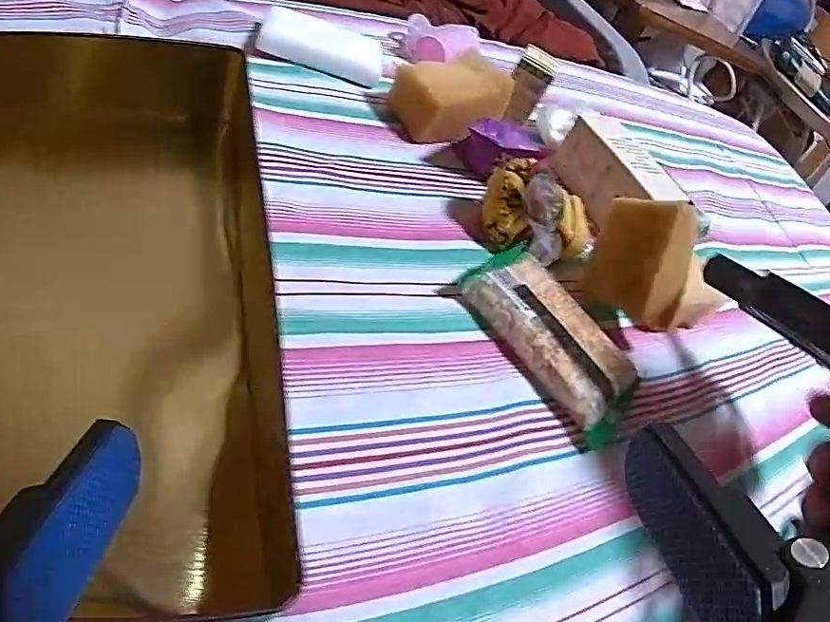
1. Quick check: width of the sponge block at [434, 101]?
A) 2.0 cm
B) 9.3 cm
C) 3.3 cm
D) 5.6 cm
D
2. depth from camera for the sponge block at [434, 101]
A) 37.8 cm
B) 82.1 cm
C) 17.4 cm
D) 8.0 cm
A
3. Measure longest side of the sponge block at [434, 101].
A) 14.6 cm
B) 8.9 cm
B
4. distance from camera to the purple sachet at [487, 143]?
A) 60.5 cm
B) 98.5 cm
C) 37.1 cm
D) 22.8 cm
C
